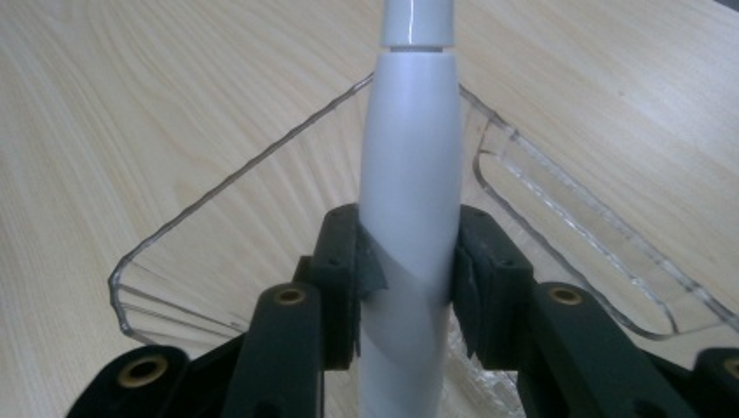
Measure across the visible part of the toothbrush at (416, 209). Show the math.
Physical span ≈ 2.2 cm
Opposite edges: (359, 205), (456, 212)
Apparent span = √((456 − 359)² + (212 − 205)²) = 97 px
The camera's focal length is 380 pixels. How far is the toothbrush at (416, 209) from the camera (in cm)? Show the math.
Depth = focal length × physical span / apparent span = 380 × 2.2 / 97 = 8.6 cm
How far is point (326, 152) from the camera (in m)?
0.22
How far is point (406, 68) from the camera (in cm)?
8.0
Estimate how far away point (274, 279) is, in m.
0.19
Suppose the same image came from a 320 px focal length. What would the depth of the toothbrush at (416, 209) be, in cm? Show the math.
Depth = focal length × physical span / apparent span = 320 × 2.2 / 97 = 7.3 cm
